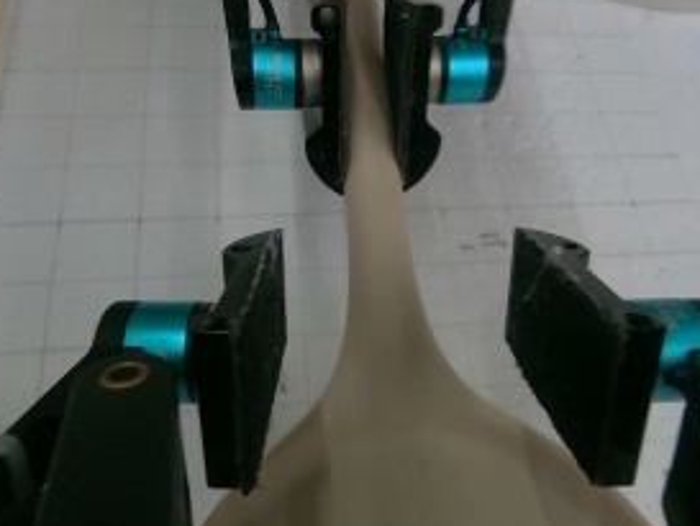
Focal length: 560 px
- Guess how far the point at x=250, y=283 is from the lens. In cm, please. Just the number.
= 7.8
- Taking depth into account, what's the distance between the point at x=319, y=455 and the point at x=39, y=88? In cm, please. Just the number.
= 16.2
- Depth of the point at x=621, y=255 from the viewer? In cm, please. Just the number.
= 18.7
